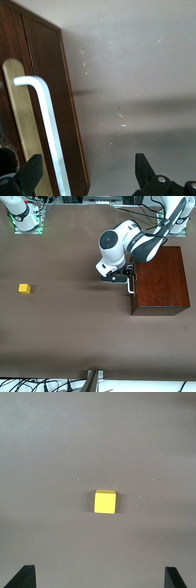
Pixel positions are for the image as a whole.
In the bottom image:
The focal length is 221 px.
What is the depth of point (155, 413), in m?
0.539
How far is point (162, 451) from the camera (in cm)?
55.8
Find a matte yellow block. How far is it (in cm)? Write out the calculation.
Position in the image: (105, 502)
Opposite edges: (94, 501), (116, 502)
Span in the image = sqrt((116 - 94)**2 + (502 - 501)**2) = 22 px
Actual span ~ 5.3 cm
Depth = focal length * actual span / span in the image = 221 * 5.3 / 22 = 53.2 cm
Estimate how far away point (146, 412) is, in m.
0.539
